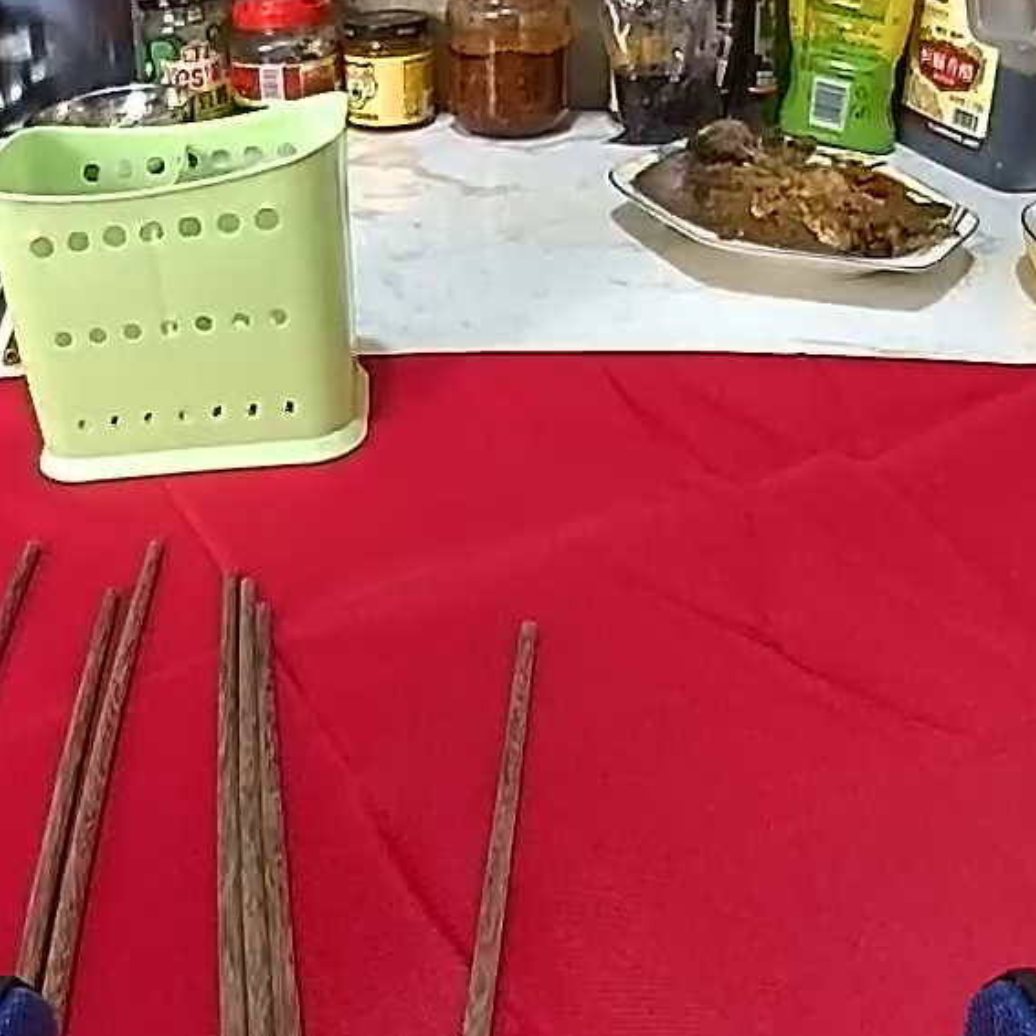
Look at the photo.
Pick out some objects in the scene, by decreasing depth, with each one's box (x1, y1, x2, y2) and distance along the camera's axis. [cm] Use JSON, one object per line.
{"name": "glass jar", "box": [344, 9, 437, 130], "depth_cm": 74.8}
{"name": "plate of food", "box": [610, 121, 978, 274], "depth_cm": 61.6}

